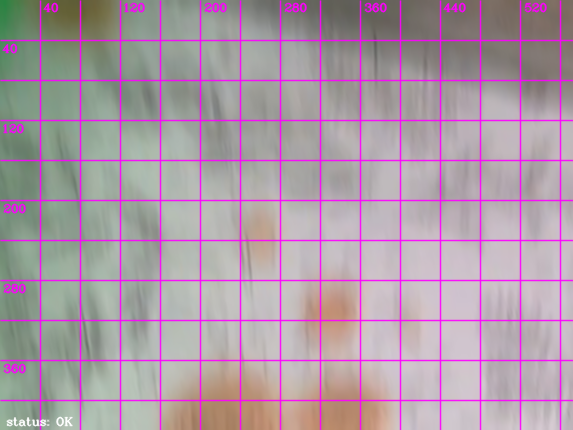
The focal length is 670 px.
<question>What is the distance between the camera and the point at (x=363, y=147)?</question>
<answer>26.0 cm or so.</answer>
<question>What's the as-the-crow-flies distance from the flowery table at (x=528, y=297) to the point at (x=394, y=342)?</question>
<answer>Best guess: 5.7 cm.</answer>
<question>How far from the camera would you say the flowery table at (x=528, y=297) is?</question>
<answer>About 25.0 cm from the camera.</answer>
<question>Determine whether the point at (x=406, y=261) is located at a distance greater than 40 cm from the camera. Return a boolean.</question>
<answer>false</answer>
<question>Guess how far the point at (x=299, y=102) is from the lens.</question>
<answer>I'd estimate 26.2 cm.</answer>
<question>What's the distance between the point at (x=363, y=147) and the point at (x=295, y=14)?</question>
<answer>Roughly 5.9 cm in a straight line.</answer>
